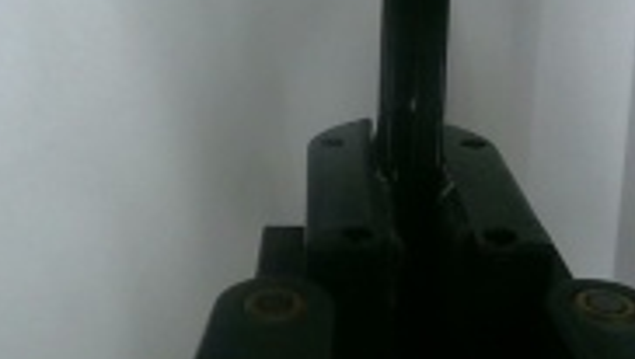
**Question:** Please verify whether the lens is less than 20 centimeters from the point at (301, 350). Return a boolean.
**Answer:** True

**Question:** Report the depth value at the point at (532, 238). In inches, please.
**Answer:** About 3.2 inches from the camera.

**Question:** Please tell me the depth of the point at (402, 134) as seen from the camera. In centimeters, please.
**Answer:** Roughly 9.2 centimeters from the viewpoint.

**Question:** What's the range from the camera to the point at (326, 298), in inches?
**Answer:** About 3.0 inches.

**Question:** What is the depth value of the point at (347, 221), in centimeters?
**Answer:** Somewhere near 8.5 centimeters.

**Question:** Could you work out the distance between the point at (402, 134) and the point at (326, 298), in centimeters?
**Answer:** My estimate is 2.6 centimeters.

